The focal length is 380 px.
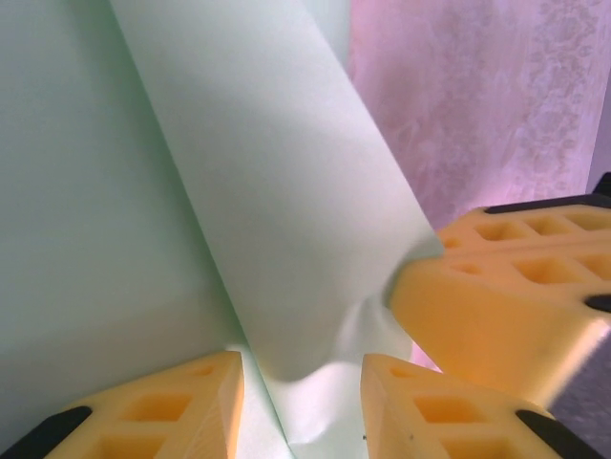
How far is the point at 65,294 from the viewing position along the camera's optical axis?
6.5cm

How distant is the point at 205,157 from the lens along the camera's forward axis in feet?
0.24

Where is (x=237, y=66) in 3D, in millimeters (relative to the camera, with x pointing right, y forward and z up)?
(-11, 68, 30)

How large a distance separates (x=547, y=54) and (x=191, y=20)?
261 millimetres

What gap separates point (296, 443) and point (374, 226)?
3.05 inches

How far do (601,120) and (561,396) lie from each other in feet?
1.76

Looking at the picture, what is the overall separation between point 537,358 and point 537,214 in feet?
0.16

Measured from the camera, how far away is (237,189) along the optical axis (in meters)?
0.08

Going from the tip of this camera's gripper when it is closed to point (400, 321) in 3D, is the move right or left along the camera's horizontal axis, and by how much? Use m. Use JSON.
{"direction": "right", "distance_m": 0.023}

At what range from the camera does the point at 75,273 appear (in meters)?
0.07

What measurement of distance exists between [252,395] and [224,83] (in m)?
0.08

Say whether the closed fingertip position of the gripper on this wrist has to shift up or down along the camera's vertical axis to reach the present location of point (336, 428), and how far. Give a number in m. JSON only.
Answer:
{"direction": "down", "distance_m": 0.029}

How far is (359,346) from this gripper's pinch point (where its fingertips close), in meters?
0.02

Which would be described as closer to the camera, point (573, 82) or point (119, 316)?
point (119, 316)

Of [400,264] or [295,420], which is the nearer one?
[400,264]

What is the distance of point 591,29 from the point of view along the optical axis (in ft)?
1.01

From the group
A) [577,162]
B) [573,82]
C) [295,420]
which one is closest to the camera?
[295,420]

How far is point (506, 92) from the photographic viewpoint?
0.20 m

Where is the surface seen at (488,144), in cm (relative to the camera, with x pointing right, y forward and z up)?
(9.8, 19.4, 4.6)

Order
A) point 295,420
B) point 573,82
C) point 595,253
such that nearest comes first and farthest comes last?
1. point 595,253
2. point 295,420
3. point 573,82

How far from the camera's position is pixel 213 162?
0.07 meters

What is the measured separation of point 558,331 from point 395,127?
8.4 centimetres

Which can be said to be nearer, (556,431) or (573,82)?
(556,431)

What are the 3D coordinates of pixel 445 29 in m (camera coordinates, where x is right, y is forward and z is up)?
(0.055, 0.140, 0.077)

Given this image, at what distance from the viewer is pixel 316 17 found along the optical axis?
9.4 centimetres

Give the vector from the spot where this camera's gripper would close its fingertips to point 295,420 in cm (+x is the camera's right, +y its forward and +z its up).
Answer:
(-0.2, 1.8, -2.2)

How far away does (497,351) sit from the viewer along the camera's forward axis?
0.07 meters
